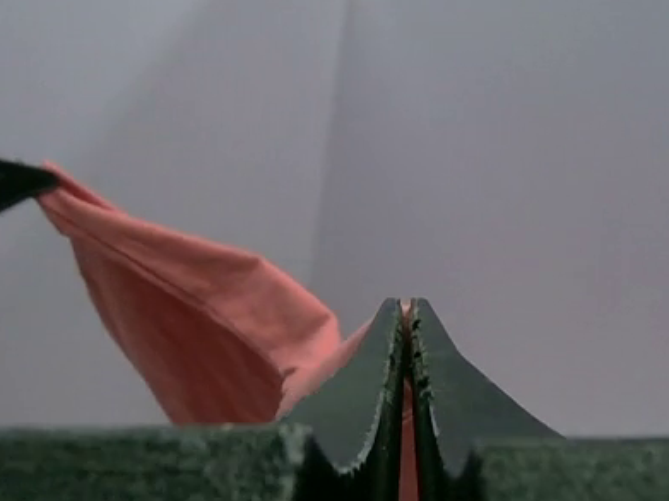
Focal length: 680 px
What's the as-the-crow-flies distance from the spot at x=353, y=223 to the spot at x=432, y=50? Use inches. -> Around 13.2 inches, point to point.
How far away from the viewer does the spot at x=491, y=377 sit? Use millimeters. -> Its depth is about 1030 millimeters.
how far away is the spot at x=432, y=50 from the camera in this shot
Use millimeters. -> Depth: 1025 millimeters.
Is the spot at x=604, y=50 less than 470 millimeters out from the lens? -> No.
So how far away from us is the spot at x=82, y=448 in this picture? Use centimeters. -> I'd say 3.6 centimeters.
